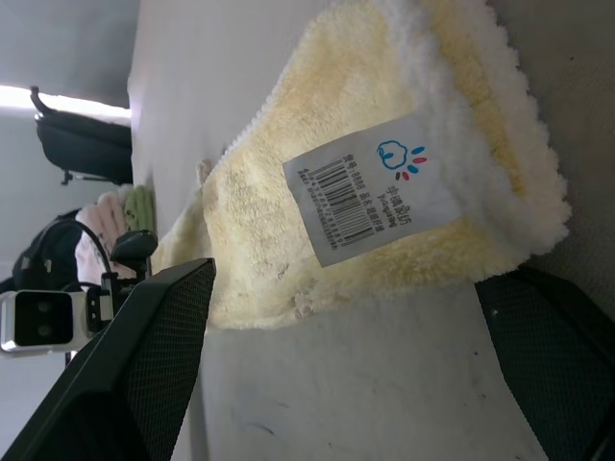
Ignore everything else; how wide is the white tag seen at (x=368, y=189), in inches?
Approximately 1.4 in

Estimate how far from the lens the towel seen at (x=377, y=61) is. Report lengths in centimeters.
Approximately 10.2 cm

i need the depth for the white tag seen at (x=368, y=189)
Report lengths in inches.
Approximately 3.4 in

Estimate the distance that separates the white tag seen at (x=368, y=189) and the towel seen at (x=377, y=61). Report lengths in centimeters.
Approximately 3.9 cm

